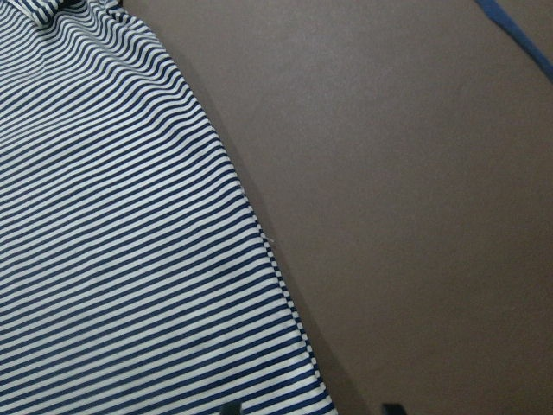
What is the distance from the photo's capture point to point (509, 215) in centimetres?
21.3

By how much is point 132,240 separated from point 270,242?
90mm

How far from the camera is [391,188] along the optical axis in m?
0.232

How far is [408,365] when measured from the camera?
0.676 ft

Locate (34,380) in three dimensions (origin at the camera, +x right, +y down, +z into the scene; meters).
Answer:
(-0.150, 0.108, 0.246)

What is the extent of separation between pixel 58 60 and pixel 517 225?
342 mm

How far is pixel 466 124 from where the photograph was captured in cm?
23.0

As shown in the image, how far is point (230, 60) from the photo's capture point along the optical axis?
0.924 feet

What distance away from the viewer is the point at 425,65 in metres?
0.245

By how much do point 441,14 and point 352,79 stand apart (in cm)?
6.9

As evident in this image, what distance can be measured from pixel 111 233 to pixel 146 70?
0.122m

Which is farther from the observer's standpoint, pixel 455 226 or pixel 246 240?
pixel 246 240

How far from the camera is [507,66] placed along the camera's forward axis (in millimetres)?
233

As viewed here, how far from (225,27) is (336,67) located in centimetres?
9.1

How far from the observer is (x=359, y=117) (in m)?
0.247

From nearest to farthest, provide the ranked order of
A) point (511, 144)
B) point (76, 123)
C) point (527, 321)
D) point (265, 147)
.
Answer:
point (527, 321)
point (511, 144)
point (265, 147)
point (76, 123)

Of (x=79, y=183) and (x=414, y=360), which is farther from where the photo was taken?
(x=79, y=183)

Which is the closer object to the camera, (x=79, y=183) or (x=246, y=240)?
(x=246, y=240)

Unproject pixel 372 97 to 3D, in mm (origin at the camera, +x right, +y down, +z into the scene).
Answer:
(59, -68, 249)

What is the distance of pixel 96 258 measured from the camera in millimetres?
258

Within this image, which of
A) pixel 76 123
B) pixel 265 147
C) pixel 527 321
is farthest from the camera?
pixel 76 123

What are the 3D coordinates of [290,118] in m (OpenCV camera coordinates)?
(0.008, -0.056, 0.258)

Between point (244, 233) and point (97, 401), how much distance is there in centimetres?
13.0
